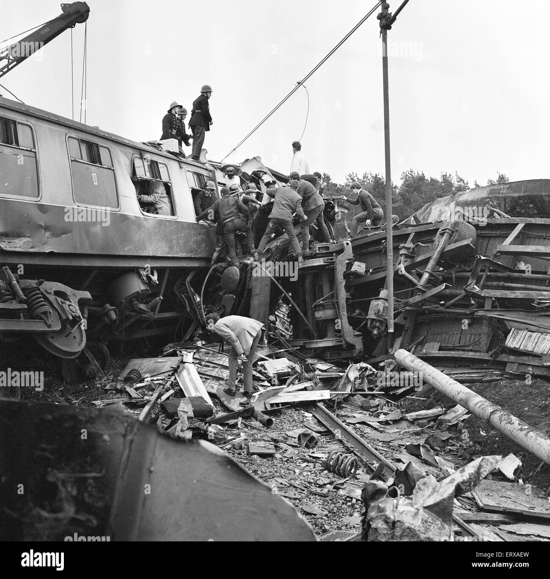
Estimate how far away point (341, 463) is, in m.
5.789
